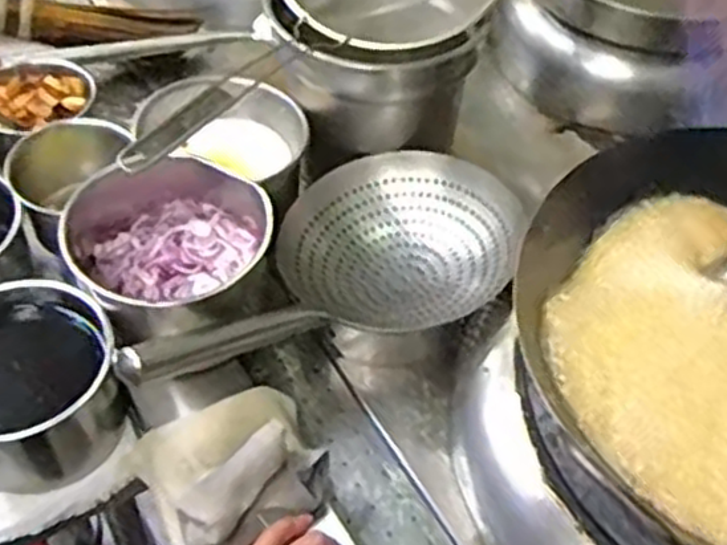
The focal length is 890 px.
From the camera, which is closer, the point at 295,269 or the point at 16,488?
the point at 16,488

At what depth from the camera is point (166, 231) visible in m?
0.850

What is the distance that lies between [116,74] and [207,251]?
0.420 m

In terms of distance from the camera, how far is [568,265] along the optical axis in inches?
29.36

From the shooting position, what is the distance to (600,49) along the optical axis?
1.106 m

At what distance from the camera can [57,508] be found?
756mm

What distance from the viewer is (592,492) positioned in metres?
0.690

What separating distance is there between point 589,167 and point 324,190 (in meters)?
0.302

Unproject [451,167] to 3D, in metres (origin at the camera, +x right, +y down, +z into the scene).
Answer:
(0.092, -0.109, 0.929)

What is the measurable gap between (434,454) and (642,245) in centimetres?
26.7

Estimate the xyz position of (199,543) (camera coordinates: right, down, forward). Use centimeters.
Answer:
(-12.0, 19.8, 65.3)

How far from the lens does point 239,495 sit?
67.2 cm

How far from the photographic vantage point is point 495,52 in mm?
1253

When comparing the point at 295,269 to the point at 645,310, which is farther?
the point at 295,269

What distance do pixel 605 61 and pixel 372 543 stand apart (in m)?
0.667

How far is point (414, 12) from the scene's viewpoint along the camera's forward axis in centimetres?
94.2

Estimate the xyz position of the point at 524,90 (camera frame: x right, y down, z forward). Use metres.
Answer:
(0.218, -0.245, 1.206)

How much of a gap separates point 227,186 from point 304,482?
1.019 ft

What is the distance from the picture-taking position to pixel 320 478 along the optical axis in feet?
2.390

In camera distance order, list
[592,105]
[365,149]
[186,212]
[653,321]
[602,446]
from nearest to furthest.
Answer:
[602,446] → [653,321] → [186,212] → [365,149] → [592,105]

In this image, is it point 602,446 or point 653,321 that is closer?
point 602,446

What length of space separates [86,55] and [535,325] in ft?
2.188

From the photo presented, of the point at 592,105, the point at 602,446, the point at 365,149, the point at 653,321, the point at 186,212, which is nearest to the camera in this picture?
the point at 602,446
